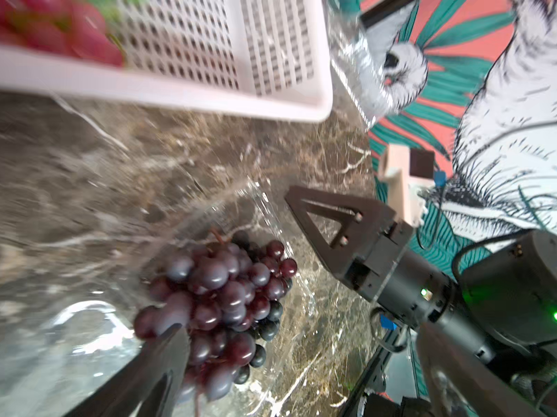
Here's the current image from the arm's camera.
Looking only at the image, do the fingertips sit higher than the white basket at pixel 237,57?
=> no
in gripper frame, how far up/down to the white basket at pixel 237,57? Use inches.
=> up by 4.2
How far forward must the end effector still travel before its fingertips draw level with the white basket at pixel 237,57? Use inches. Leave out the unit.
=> 10.7
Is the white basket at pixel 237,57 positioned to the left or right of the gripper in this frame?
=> left
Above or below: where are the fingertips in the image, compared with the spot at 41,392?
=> above
